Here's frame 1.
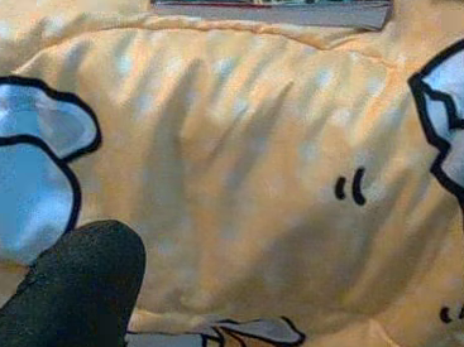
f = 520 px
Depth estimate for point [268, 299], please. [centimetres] 38.4 cm
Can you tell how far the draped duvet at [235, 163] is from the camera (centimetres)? 30.8 cm
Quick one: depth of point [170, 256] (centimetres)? 35.6 cm
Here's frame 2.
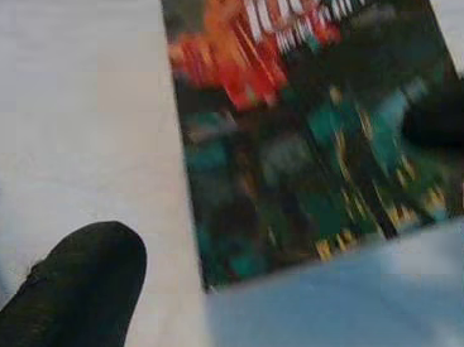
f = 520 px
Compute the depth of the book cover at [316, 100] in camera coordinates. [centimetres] 24.0 cm
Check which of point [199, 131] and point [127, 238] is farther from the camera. point [199, 131]
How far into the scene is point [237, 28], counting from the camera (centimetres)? 27.7 cm
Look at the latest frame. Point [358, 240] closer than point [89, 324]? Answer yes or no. no
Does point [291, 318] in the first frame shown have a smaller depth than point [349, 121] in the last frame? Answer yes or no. no
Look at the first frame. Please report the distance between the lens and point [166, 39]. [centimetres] 30.3 cm
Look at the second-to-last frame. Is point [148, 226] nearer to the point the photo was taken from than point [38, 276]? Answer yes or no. no
